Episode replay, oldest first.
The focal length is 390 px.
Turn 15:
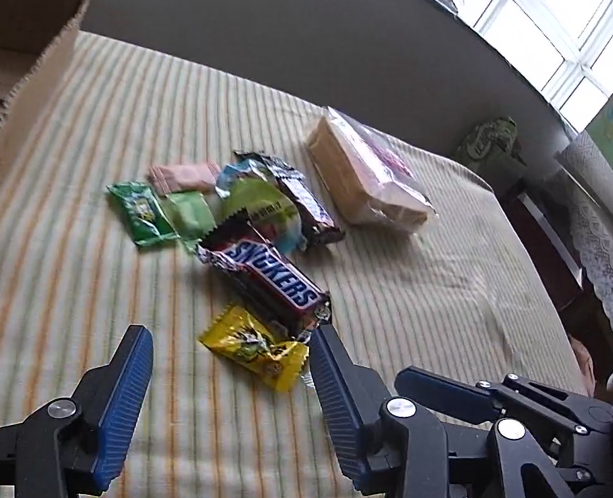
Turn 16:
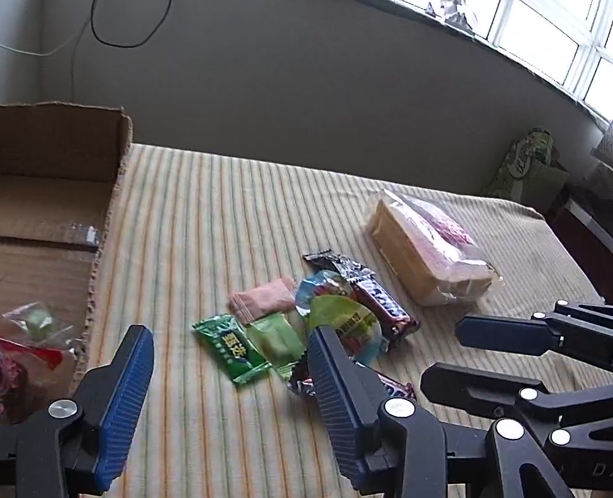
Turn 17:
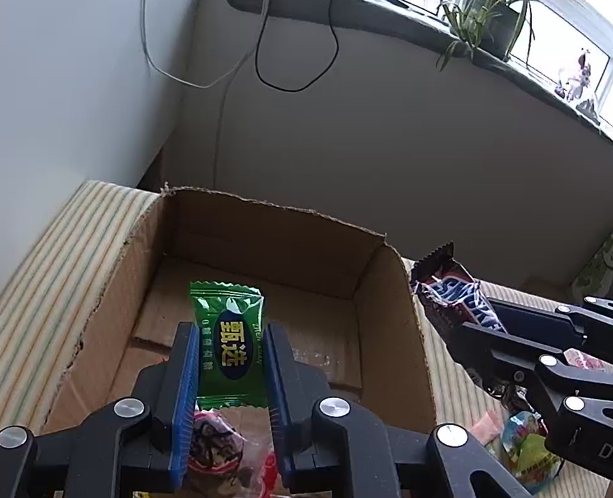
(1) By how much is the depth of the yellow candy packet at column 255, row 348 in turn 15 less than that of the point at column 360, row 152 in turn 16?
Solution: 664 millimetres
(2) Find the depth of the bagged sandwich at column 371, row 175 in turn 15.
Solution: 285 millimetres
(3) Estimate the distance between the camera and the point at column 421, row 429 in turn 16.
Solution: 73 millimetres
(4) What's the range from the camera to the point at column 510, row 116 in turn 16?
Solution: 858 millimetres
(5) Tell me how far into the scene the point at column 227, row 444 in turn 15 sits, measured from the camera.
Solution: 145 millimetres
